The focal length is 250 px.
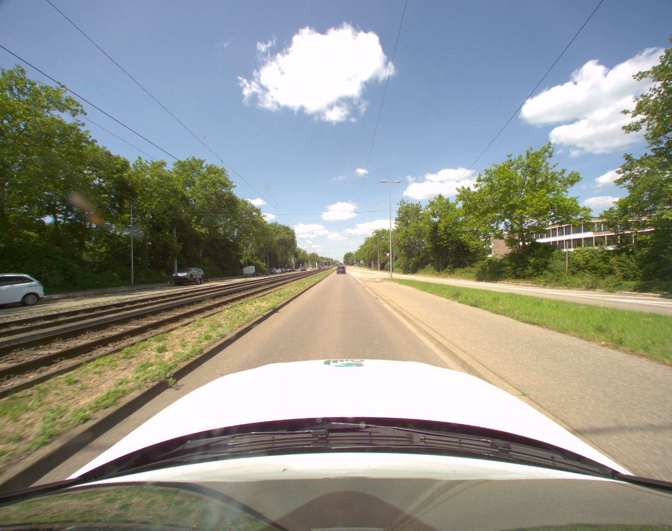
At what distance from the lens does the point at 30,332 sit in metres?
5.84

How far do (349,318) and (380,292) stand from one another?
5.79 meters

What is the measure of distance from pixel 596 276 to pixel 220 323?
80.5ft

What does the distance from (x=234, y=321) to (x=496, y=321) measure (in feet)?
19.9

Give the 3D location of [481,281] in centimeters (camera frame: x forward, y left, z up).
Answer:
(2521, -1413, -179)

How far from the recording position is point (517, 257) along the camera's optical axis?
76.2ft

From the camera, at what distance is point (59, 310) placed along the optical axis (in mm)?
9560

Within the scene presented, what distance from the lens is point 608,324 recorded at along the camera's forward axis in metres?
4.71

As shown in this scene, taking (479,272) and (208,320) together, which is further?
(479,272)

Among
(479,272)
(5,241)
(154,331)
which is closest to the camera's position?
(154,331)

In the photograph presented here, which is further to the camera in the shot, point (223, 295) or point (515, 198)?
point (515, 198)

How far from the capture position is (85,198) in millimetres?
19746

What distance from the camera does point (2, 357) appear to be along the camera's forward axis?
458 cm

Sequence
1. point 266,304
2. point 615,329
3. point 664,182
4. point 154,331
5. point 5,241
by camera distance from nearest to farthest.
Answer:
point 615,329
point 154,331
point 266,304
point 664,182
point 5,241

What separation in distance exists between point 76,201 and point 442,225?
34.8 metres

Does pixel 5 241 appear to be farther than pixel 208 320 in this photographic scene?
Yes

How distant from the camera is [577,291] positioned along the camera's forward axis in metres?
15.6

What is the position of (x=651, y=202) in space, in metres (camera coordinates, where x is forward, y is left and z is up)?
(13.24, -16.39, 3.18)

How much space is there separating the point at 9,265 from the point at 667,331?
30.7 metres

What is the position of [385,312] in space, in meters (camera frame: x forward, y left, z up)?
(8.14, -1.44, -1.54)

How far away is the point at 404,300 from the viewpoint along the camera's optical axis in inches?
375

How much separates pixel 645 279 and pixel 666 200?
17.2 feet

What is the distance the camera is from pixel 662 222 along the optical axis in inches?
546
